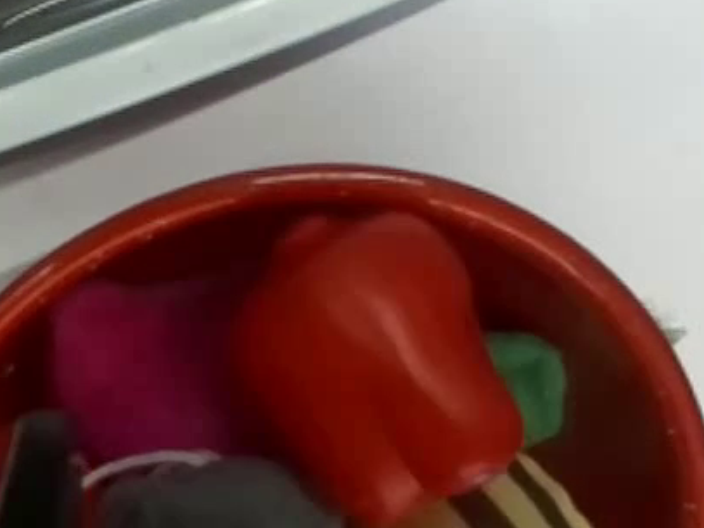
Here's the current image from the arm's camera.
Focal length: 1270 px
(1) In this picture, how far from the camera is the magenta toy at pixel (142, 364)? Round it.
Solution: Close to 22 centimeters.
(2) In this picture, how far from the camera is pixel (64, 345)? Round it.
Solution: Close to 22 centimeters.
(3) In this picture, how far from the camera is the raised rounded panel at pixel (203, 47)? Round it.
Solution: Close to 20 centimeters.
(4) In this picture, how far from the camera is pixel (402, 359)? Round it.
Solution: Close to 20 centimeters.
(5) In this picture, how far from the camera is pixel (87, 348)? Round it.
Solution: Close to 22 centimeters.
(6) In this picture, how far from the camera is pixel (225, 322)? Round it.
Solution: Close to 22 centimeters.
